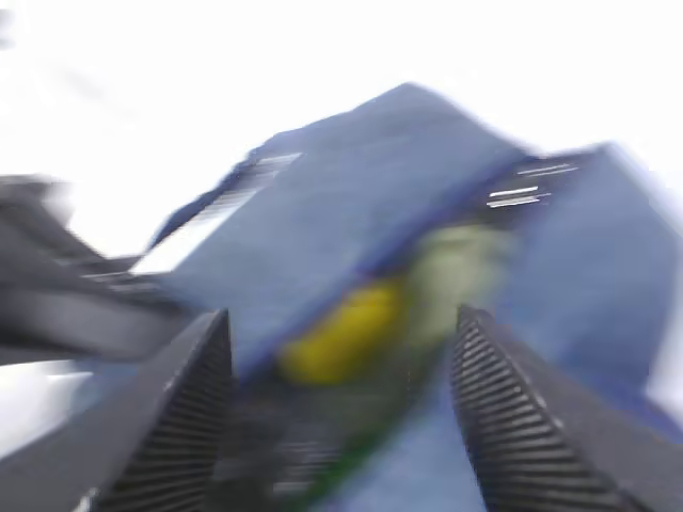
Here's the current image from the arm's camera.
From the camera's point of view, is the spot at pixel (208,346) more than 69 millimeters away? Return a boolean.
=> True
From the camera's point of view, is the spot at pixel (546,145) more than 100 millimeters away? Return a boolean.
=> True
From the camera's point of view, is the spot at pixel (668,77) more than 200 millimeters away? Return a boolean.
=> True
